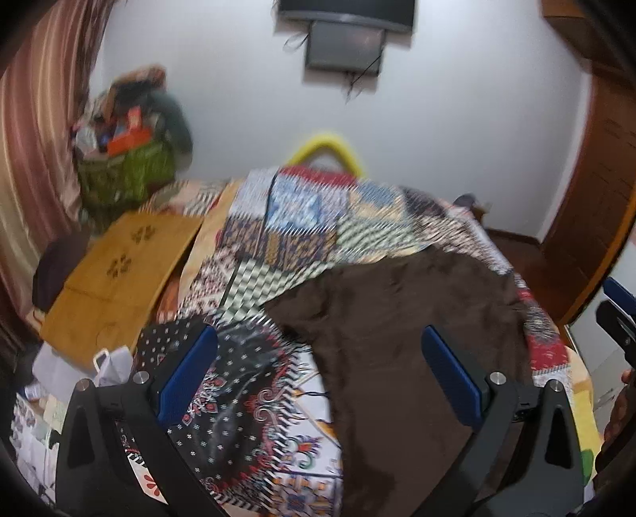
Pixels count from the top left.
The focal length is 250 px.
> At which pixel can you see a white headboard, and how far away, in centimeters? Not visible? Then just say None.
None
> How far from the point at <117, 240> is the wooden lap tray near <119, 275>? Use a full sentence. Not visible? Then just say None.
The straight-line distance between the wooden lap tray near <119, 275> and the point at <117, 240> is 16.2 centimetres.
